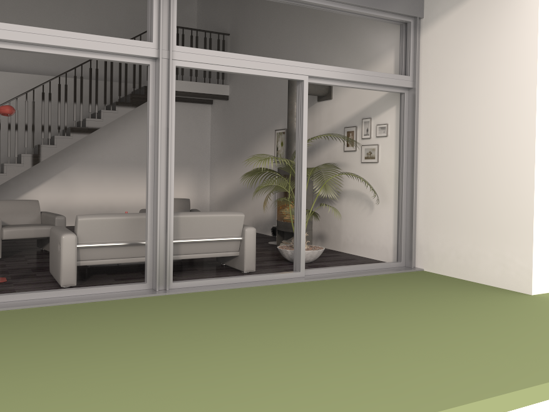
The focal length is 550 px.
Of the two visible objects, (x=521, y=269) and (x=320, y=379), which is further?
(x=521, y=269)

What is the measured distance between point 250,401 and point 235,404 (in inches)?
3.3

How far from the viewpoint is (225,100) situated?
38.7 feet

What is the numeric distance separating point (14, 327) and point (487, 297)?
4.12m

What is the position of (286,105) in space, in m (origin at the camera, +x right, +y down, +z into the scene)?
(0.21, -1.75, 9.61)

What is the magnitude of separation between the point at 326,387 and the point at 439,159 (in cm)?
411

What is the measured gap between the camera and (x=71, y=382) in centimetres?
306

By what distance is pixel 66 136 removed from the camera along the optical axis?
10.2m

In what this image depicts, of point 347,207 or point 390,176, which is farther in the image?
point 347,207

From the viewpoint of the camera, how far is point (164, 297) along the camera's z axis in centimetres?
511

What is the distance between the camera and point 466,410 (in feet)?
9.37

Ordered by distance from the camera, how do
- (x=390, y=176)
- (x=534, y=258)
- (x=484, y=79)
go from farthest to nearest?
1. (x=390, y=176)
2. (x=484, y=79)
3. (x=534, y=258)

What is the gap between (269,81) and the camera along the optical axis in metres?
10.1

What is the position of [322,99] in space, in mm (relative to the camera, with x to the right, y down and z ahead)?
(751, -1652, 8568)

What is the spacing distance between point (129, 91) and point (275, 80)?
359cm

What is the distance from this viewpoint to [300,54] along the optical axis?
9.16 meters

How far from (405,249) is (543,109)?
2330mm

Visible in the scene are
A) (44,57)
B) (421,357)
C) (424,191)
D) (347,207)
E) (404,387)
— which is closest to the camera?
(404,387)

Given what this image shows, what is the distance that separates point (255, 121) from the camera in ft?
35.0

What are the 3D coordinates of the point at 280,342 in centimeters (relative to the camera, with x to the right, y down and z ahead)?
(4, 93, 382)

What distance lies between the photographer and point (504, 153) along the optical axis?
224 inches

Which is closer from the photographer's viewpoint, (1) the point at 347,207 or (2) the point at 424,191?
(2) the point at 424,191

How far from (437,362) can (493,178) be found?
296cm
